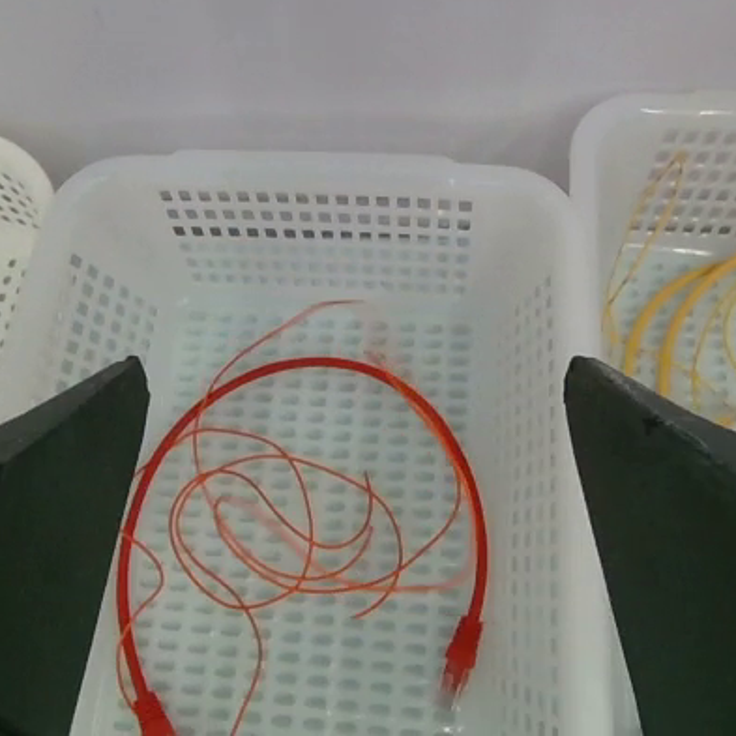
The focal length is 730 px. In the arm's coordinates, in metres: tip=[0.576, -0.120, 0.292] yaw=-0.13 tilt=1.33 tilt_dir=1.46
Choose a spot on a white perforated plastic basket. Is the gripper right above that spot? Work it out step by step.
White perforated plastic basket: at (175, 257)
Going straight down, the gripper lands at: (389, 542)
Gap right in the picture ~ -0.120 m
Gap up in the picture ~ 0.155 m
Picture right, in the arm's axes = (cos(yaw), sin(yaw)) = (cos(-0.13), sin(-0.13)) = (0.992, -0.130)
Picture up, in the arm's axes = (-sin(yaw), cos(yaw)) = (0.130, 0.992)
Move = gap right * picture right + gap up * picture up = -0.120 * (0.992, -0.130) + 0.155 * (0.130, 0.992) = (-0.099, 0.169) m
New position = tip + move = (0.576, -0.120) + (-0.099, 0.169) = (0.477, 0.049) m
Distance to move = sqrt((-0.099)**2 + 0.169**2) = 0.196 m
Lined up (within 0.02 m)? 0.196 >= 0.02, so no
